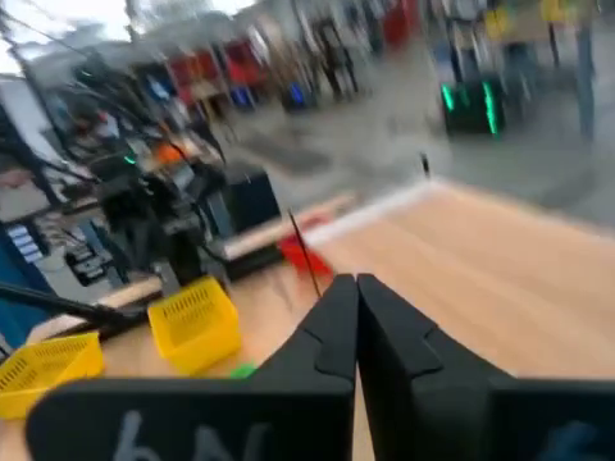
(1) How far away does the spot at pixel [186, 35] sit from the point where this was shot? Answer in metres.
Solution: 4.05
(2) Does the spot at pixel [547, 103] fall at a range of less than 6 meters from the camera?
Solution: yes
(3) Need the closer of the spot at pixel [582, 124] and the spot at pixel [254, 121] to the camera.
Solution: spot at pixel [582, 124]
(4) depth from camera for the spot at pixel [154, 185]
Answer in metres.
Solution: 0.61
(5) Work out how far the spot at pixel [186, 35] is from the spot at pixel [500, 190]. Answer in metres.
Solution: 3.34
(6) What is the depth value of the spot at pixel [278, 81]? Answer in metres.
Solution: 4.53
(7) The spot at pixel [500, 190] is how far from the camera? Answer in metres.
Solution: 2.29
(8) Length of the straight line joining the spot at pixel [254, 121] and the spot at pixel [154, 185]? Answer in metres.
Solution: 4.18
